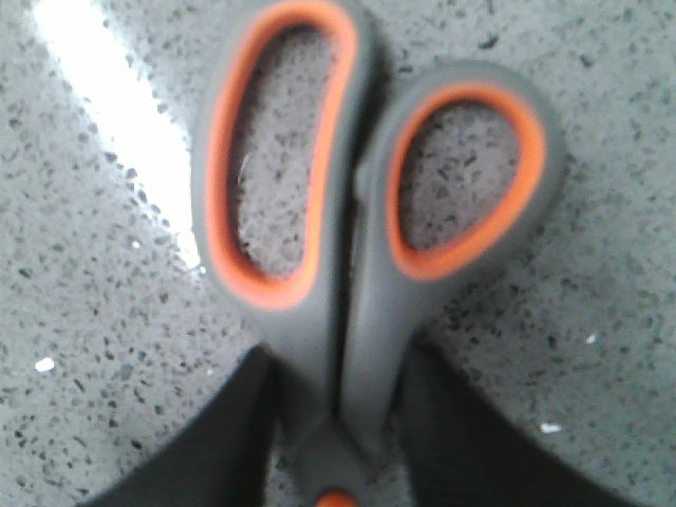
Operator: depth of the point at 218,216
Robot: roughly 4.5 in
Operator: how far is the point at 27,428 from the point at 394,374 in real life
Robot: roughly 3.5 in
Operator: please estimate depth for the point at 479,128
Robot: roughly 4.6 in
Operator: At what distance from the camera does the point at 27,428 appear?
Robot: roughly 4.9 in
Operator: How far is the point at 394,374 from me, looking through this camera?
Robot: roughly 4.5 in
Operator: what is distance of the point at 16,189 to the camera
Robot: roughly 4.6 in
